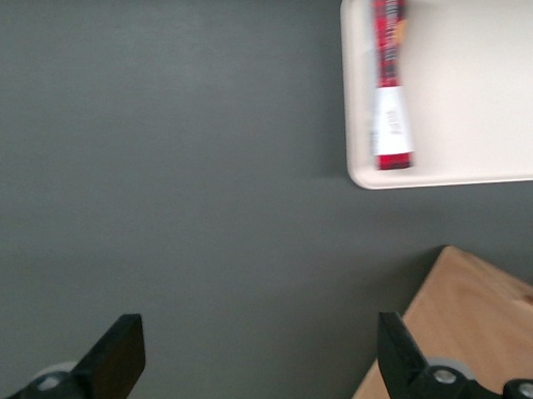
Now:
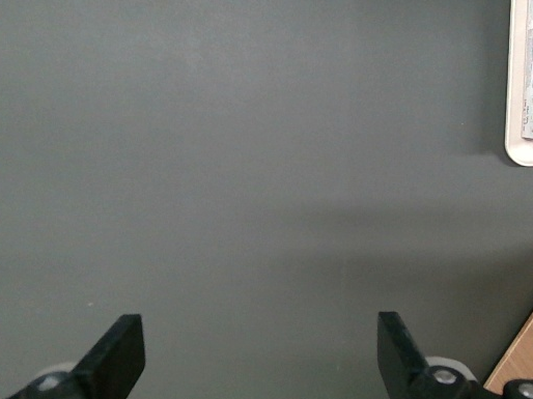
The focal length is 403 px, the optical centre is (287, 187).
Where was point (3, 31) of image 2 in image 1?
out of view
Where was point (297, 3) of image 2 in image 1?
[134, 32]
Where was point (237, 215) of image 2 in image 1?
[95, 236]
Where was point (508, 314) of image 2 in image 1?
[368, 337]
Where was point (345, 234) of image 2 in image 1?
[199, 255]
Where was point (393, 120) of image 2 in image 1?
[236, 144]
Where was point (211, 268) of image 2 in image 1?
[74, 287]
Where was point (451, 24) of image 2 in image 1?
[285, 49]
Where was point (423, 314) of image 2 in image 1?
[282, 335]
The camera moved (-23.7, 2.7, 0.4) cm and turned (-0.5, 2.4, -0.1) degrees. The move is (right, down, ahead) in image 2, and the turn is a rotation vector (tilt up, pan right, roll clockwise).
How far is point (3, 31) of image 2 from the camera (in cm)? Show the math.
Same point in image 1: out of view, so can't triangulate
Depth ≈ 53.0 cm
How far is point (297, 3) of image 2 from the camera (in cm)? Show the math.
Same point in image 1: (134, 32)
Lens distortion: small
Without the rotation = (134, 32) rotated by (0.5, -2.4, 0.1) degrees = (114, 25)
Parallax in x = 114 - 297 = -183 px
Pixels from centre = 114 - 287 = -173 px
Depth = (focal length × move right - pixels from centre × move ahead) / parallax = (403 × (-23.7) - (-173) × 0.4) / (-183) = (-9551.1 - (-69.2)) / (-183) = -9481.9 / (-183) = 51.8 cm
